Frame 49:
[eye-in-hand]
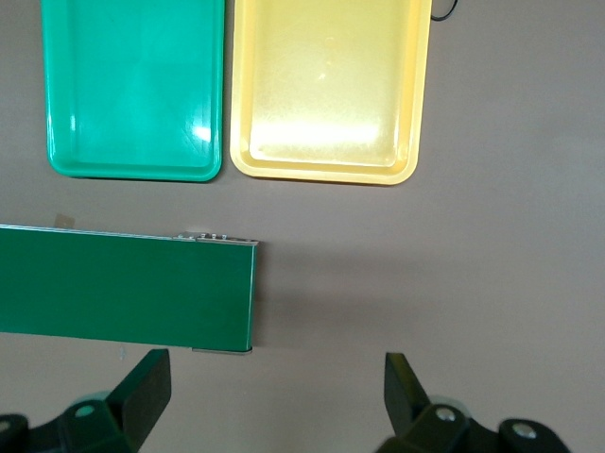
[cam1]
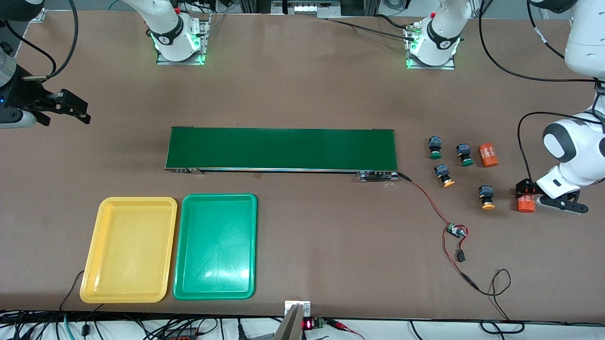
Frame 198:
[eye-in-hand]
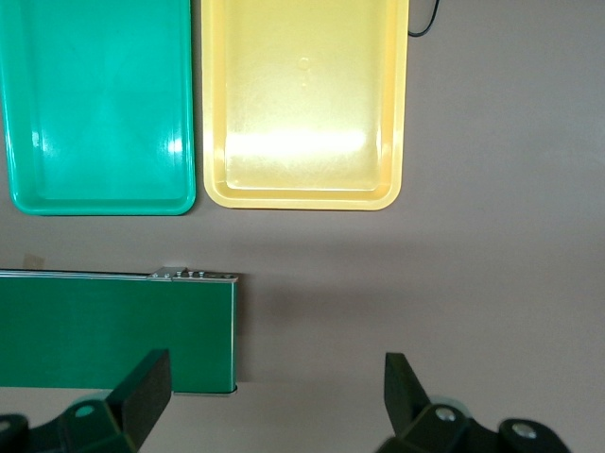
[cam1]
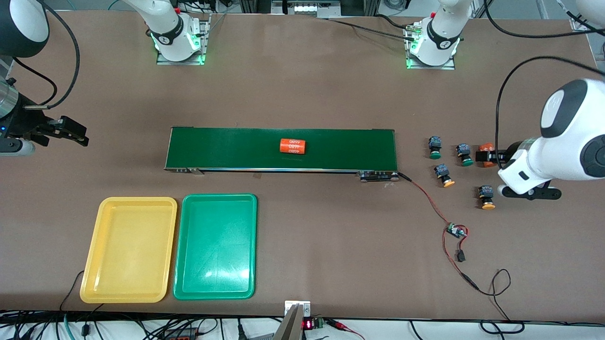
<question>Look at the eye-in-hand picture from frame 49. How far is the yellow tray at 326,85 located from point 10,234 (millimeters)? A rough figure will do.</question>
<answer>The distance is about 482 mm.</answer>
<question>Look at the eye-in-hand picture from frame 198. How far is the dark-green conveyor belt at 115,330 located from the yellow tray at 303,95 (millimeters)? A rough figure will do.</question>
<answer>That's roughly 398 mm.</answer>
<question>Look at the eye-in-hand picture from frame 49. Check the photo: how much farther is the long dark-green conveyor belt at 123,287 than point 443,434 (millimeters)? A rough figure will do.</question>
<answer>Approximately 401 mm.</answer>
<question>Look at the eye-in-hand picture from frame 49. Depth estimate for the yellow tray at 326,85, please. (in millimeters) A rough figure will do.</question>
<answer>Its depth is about 527 mm.</answer>
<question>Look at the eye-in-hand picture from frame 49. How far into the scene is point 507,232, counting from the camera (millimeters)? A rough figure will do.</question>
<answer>About 546 mm.</answer>
